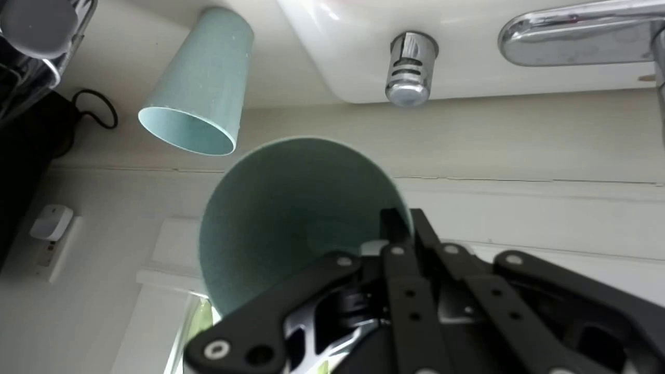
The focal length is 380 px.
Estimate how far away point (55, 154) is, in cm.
68.7
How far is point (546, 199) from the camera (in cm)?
37.3
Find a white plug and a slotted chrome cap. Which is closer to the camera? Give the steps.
White plug: at (52, 222), depth ≈ 64.5 cm
Slotted chrome cap: at (410, 69), depth ≈ 33.7 cm
Compare the depths: 33.7 < 64.5
Closer: slotted chrome cap
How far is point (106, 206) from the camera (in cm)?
63.3
